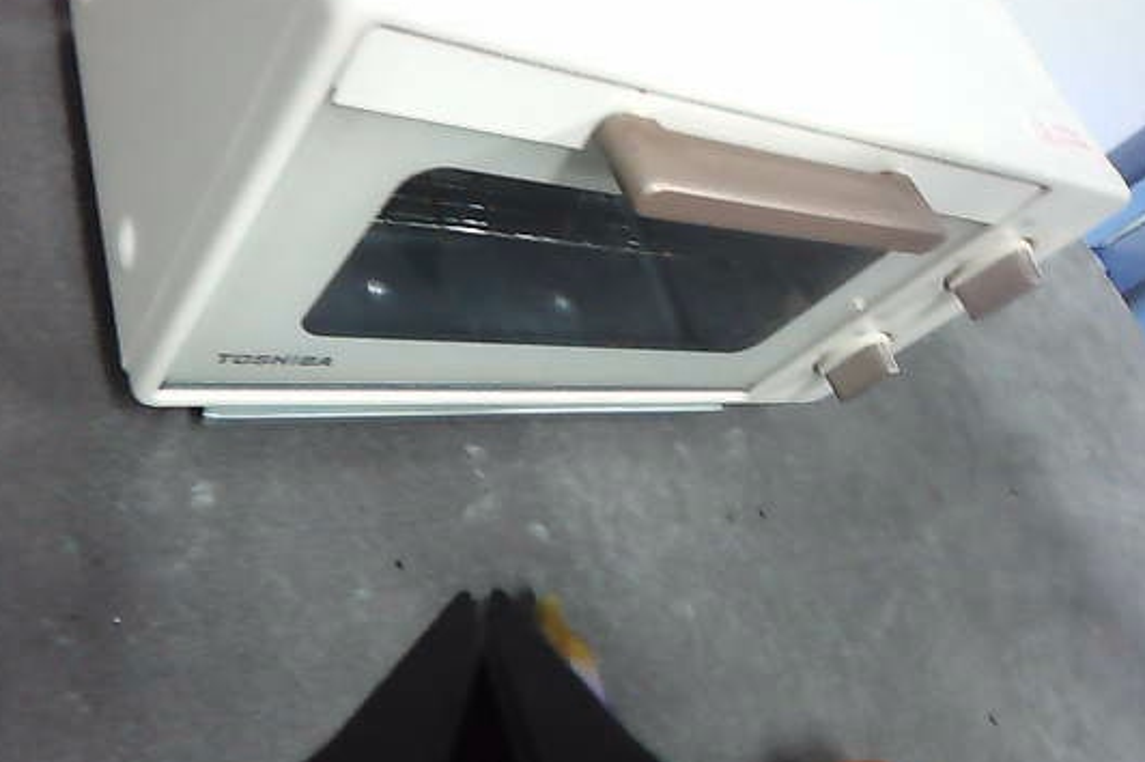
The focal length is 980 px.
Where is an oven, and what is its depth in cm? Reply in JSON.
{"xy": [575, 147], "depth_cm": 26.6}
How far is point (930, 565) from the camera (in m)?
0.56
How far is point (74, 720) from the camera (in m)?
0.29
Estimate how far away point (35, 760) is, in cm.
28.4
